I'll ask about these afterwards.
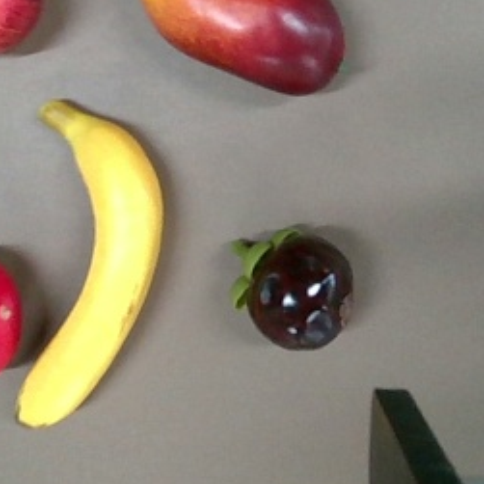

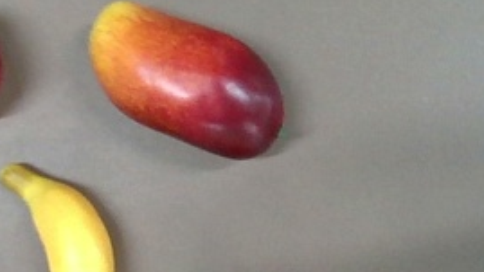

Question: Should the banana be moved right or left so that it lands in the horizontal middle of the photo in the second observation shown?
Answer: right

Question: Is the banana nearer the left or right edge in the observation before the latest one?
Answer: left

